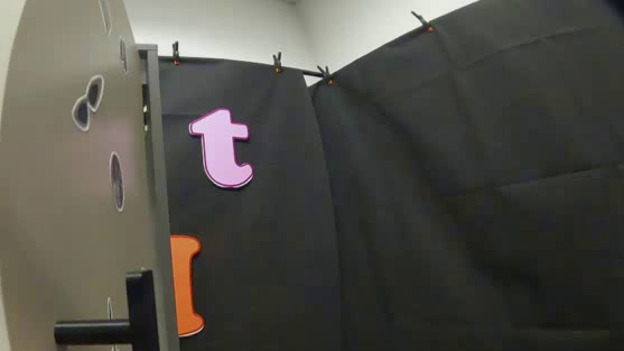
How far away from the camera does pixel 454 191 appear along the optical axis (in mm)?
1005

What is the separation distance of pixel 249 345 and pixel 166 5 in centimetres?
166.3

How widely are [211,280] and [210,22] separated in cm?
130.9

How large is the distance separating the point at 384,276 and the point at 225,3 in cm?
158.0

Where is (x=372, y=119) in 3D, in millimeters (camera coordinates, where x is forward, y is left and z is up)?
(1238, -213, 223)

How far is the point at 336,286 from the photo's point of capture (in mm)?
1202

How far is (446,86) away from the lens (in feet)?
3.415

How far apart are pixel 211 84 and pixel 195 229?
0.591 metres

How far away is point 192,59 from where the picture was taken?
123.7 centimetres

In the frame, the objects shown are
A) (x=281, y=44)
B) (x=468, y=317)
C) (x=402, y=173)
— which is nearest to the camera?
(x=468, y=317)

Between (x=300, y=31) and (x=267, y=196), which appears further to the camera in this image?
(x=300, y=31)

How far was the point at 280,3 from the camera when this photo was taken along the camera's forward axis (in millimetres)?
1896

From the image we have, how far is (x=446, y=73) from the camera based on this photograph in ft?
3.412

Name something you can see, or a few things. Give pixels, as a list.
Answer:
- black bar handle (146, 350)

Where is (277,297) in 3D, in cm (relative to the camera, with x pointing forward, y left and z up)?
(108.1, 9.9, -43.1)

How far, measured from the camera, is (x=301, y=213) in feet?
4.010

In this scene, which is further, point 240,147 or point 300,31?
point 300,31

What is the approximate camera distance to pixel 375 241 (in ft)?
3.809
